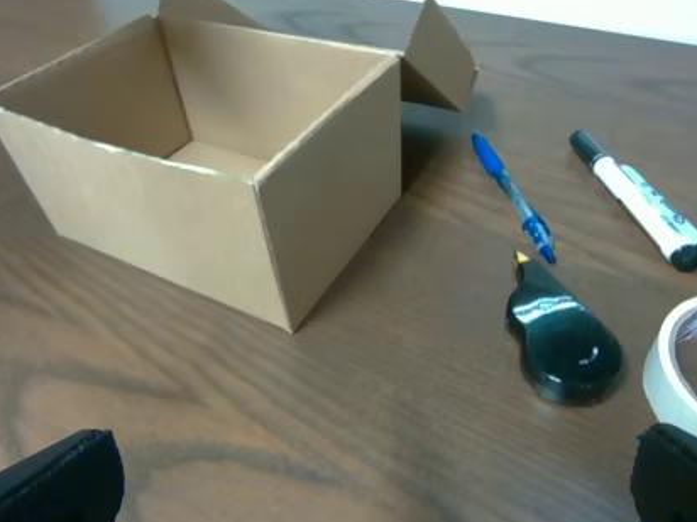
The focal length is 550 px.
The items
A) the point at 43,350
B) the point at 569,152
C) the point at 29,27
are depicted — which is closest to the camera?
the point at 43,350

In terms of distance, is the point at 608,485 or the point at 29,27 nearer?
the point at 608,485

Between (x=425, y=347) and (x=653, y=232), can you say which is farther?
(x=653, y=232)

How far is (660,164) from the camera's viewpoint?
37.7cm

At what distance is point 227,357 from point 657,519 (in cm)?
23.3

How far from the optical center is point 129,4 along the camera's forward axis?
2.333ft

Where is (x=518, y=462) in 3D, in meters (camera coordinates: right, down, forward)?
(0.074, 0.087, 0.233)

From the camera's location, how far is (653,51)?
0.51 metres

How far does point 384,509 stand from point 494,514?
45mm

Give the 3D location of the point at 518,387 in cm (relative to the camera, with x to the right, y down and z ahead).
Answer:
(8.2, 6.1, 26.0)

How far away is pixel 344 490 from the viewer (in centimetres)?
23.2

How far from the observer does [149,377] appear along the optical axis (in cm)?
28.3

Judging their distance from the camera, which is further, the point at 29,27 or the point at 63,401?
the point at 29,27

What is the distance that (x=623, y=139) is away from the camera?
404 millimetres

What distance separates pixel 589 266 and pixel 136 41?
328mm

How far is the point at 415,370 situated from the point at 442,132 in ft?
0.74

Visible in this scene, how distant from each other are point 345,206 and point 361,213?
2.4 cm

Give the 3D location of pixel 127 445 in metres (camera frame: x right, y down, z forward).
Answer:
(-0.102, 0.086, 0.256)

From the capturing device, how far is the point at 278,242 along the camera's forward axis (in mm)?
254

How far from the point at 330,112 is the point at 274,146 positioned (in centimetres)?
14.7

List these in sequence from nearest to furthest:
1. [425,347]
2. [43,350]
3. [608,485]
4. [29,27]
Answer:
1. [608,485]
2. [425,347]
3. [43,350]
4. [29,27]

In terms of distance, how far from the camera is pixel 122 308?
320 mm

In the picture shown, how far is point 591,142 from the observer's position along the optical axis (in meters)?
0.38
